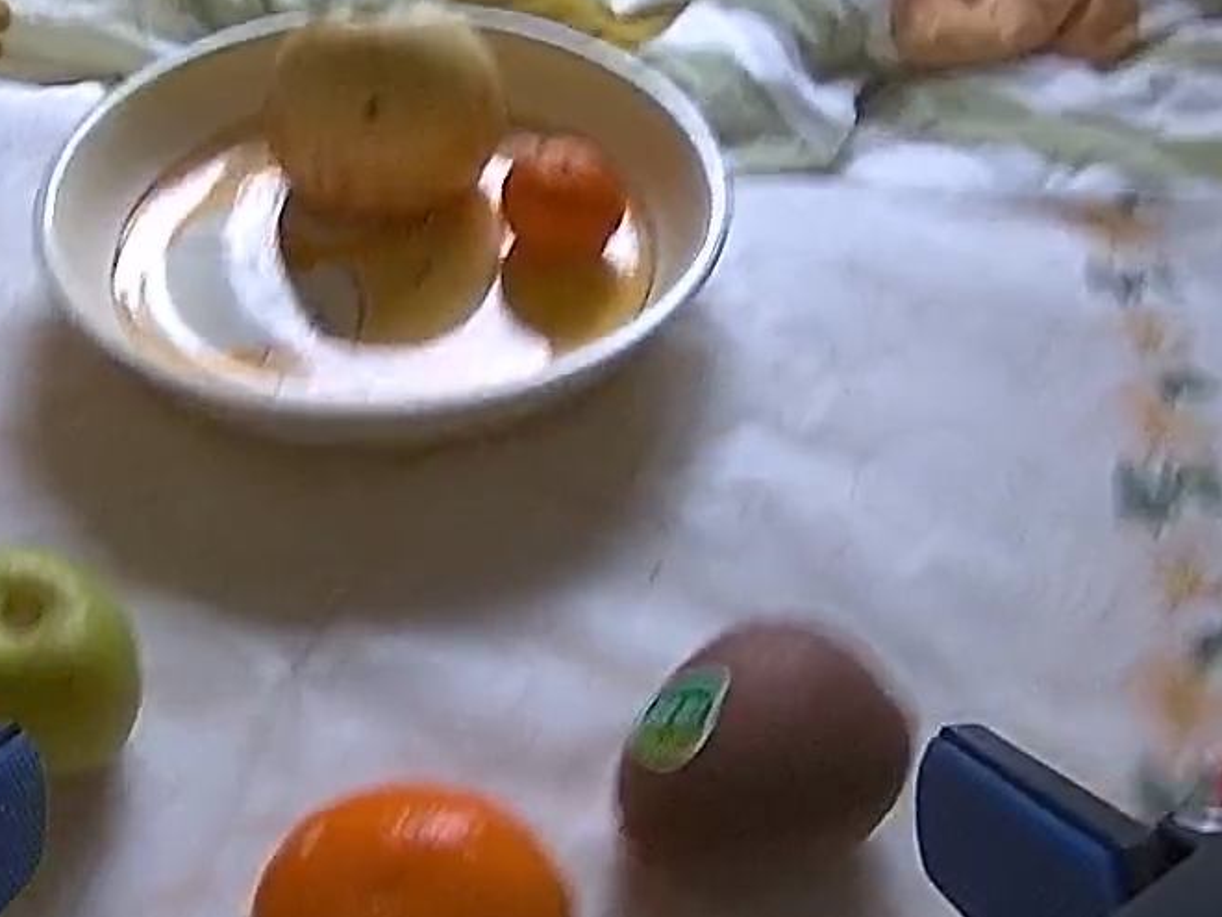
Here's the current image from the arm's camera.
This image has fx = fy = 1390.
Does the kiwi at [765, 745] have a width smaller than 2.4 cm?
no
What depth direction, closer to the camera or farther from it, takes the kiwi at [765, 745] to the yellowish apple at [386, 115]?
farther
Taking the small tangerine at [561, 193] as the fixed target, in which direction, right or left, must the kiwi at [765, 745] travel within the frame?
left
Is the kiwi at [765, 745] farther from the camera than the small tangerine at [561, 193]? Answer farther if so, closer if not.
closer
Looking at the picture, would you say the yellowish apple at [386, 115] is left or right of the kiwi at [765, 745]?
left
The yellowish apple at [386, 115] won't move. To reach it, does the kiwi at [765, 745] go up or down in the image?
up
